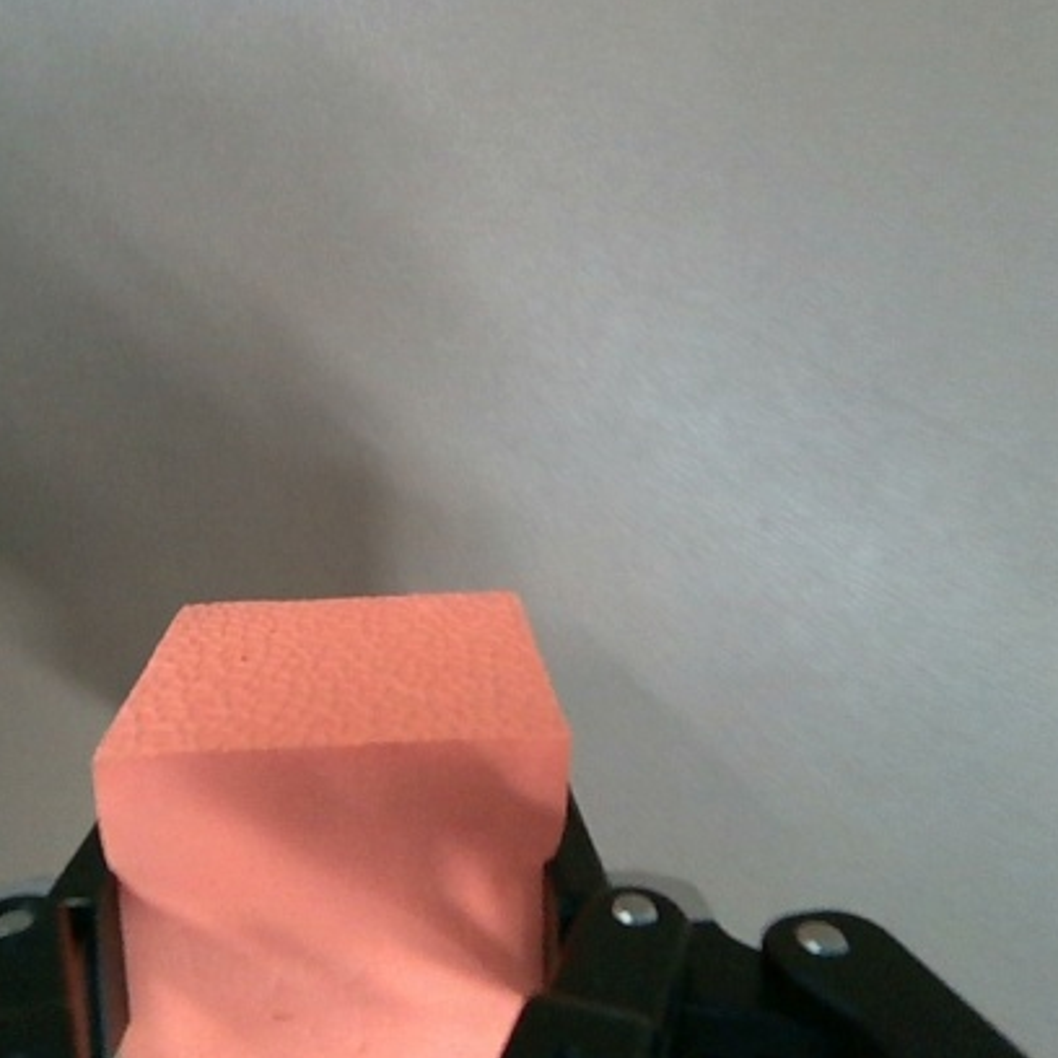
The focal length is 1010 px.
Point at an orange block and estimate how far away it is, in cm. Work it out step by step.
Location: (335, 776)
Opposite edges: (102, 828), (561, 828)
Size in pixels = 561 - 102 = 459 px
Physical size ≈ 5.8 cm
Depth = focal length * physical size / size in pixels = 1010 * 5.8 / 459 = 12.8 cm
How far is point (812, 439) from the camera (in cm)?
22.8
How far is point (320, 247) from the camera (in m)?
0.22
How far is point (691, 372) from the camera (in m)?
0.23
